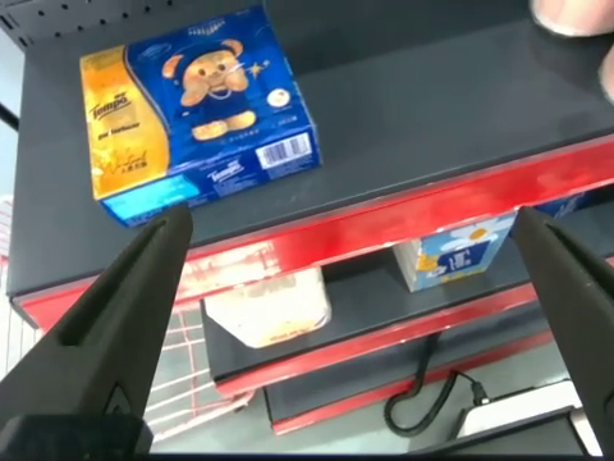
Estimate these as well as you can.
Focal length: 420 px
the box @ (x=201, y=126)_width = 15.5 cm
